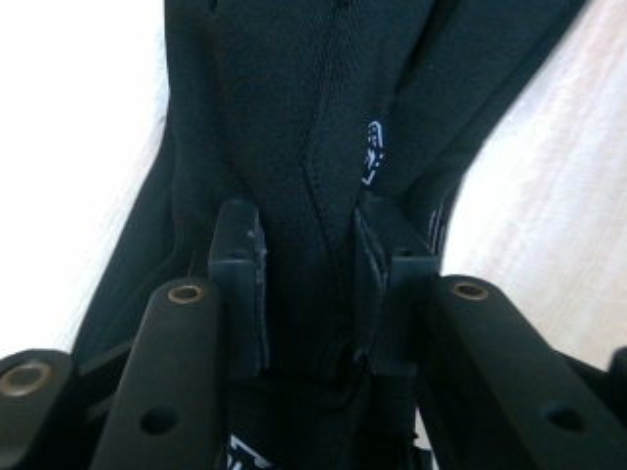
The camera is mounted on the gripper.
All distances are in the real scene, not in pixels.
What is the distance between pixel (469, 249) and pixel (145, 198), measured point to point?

~93 millimetres.

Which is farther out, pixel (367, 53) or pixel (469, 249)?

Pixel (469, 249).

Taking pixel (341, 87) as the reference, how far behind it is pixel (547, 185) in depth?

~40 millimetres.

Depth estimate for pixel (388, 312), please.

~83 millimetres.

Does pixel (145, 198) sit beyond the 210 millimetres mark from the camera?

No.

